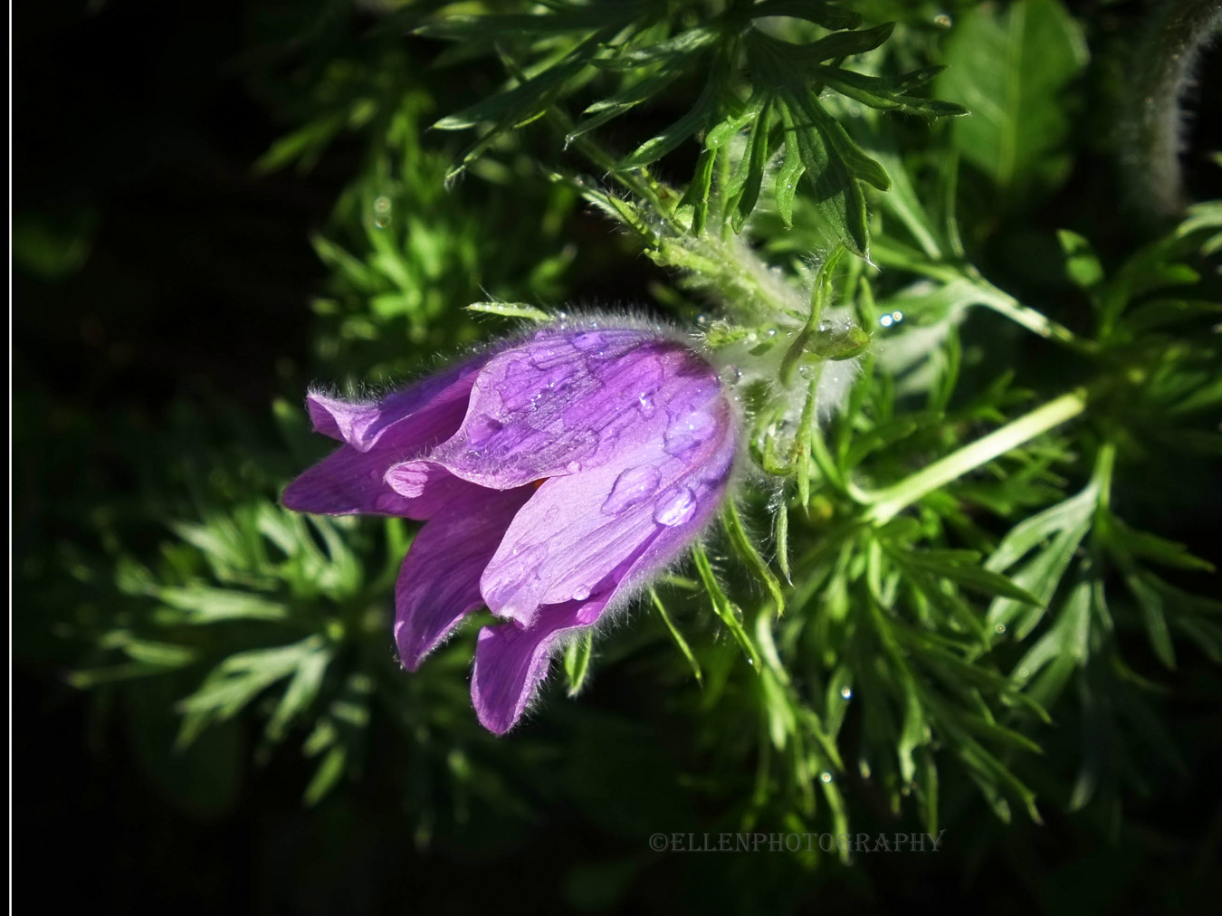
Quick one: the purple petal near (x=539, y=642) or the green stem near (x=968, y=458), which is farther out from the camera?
the green stem
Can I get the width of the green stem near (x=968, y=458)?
0.1 in
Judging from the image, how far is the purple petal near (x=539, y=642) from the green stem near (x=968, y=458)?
2.1 in
